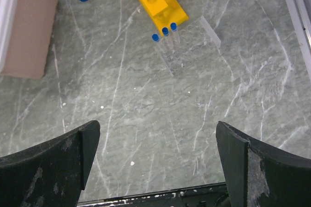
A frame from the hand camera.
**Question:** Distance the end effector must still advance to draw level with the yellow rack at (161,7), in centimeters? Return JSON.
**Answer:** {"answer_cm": 32.8}

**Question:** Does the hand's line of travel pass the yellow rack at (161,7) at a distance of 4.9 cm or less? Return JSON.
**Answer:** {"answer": false}

